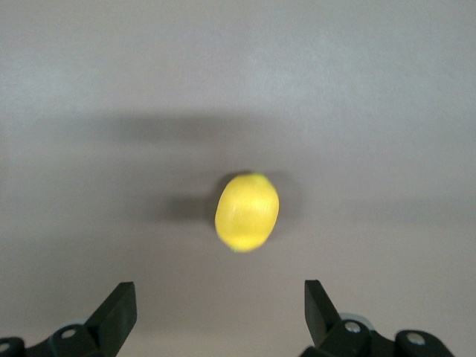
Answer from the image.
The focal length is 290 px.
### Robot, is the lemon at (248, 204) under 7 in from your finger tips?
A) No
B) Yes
B) Yes

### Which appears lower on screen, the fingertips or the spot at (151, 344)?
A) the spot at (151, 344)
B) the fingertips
A) the spot at (151, 344)

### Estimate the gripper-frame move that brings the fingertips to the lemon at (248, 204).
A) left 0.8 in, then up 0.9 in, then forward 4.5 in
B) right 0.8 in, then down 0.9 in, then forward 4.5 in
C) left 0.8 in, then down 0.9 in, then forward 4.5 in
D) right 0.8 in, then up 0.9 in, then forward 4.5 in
D) right 0.8 in, then up 0.9 in, then forward 4.5 in

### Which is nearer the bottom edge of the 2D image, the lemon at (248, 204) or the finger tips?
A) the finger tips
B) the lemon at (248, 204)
A) the finger tips

